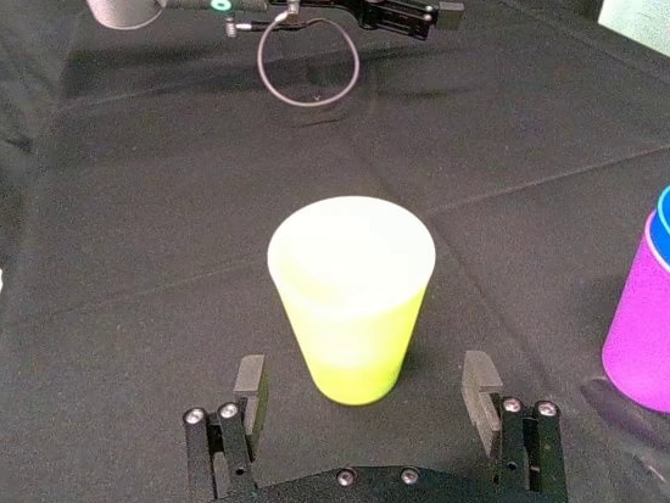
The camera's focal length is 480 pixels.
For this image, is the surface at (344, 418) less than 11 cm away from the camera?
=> no
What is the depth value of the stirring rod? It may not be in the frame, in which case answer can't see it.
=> can't see it
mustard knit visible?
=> no
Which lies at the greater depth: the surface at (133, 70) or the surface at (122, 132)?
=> the surface at (133, 70)
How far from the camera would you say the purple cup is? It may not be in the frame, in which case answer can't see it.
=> approximately 18.3 cm
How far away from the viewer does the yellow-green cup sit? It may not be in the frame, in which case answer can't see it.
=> approximately 21.3 cm
